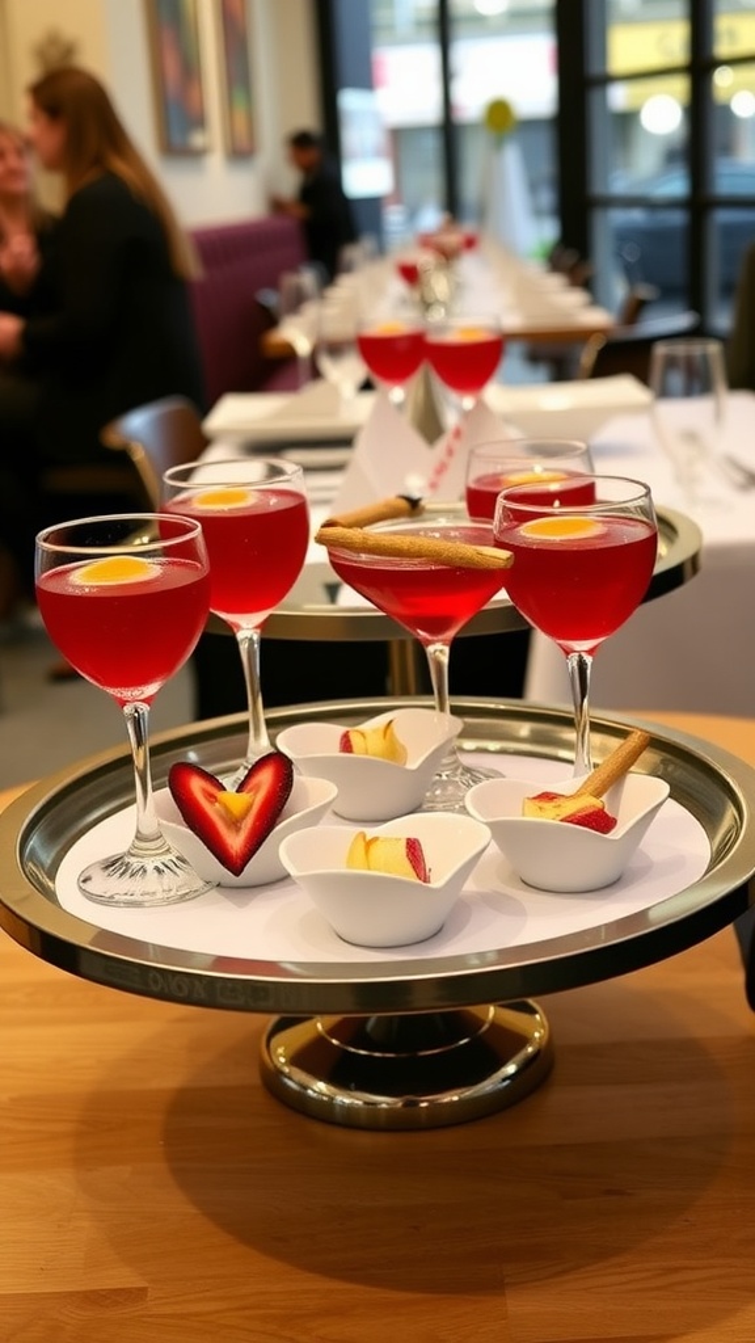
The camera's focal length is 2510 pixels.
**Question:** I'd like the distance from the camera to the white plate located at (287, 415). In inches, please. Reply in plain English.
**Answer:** The white plate located at (287, 415) has a depth from the camera of 95.9 in.

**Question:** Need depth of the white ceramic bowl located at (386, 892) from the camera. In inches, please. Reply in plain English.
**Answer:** From where the picture was taken, the white ceramic bowl located at (386, 892) is about 41.1 in away.

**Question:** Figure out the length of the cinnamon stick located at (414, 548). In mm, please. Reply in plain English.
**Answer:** The length of the cinnamon stick located at (414, 548) is about 91 mm.

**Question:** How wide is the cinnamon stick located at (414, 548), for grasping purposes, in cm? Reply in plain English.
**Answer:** The cinnamon stick located at (414, 548) is roughly 1.1 cm across.

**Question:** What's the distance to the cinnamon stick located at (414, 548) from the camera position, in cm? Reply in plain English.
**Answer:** Seen from the camera, the cinnamon stick located at (414, 548) lies at a depth of 116.1 cm.

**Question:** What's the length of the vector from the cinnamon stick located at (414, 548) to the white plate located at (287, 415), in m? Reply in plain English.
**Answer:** The distance of the cinnamon stick located at (414, 548) from the white plate located at (287, 415) is about 1.292 m.

